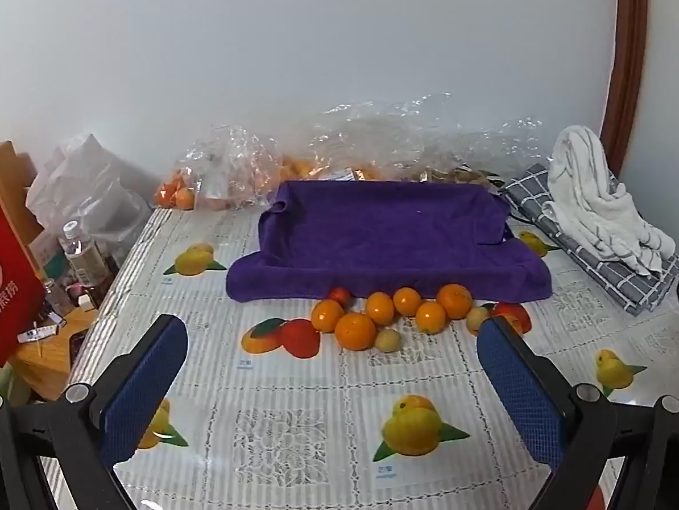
**I'd like to know the width of the orange at (355, 330).**
4.0 cm

**Is the purple towel at (365, 237) or is the red fruit at (298, 335) the farther one from the camera?**
the purple towel

**what is distance of the orange at (355, 330) to the camera**
32.8 cm

